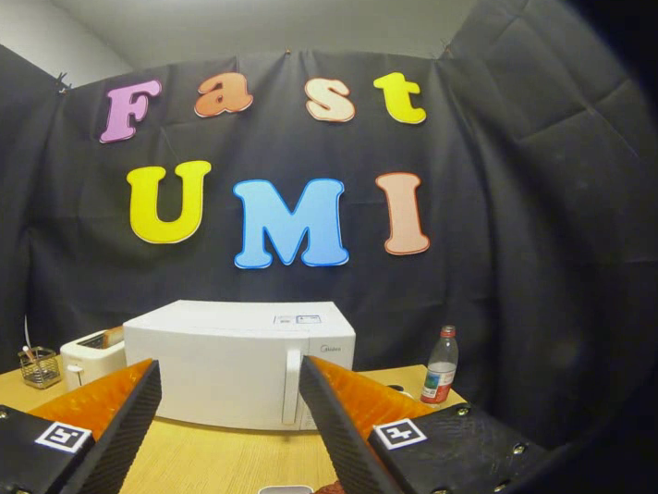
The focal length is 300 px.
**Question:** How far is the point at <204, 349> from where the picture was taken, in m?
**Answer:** 0.430 m.

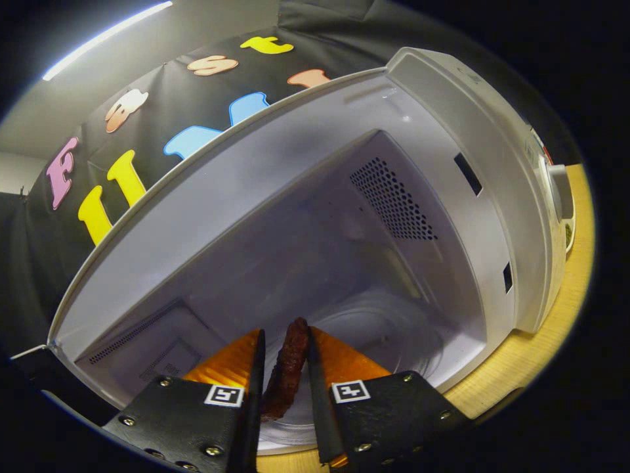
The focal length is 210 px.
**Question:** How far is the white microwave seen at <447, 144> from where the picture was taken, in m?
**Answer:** 0.075 m.

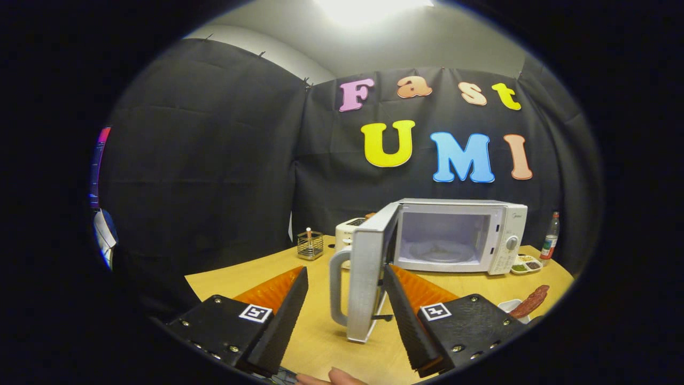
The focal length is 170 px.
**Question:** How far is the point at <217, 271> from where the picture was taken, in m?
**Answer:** 0.428 m.

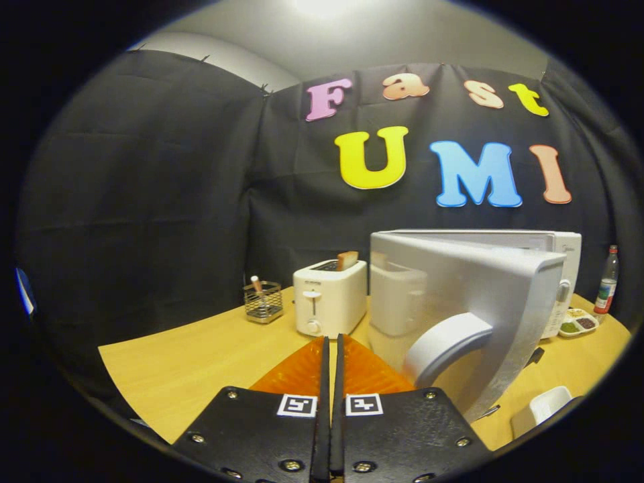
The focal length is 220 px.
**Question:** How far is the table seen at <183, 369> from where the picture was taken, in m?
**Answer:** 0.281 m.

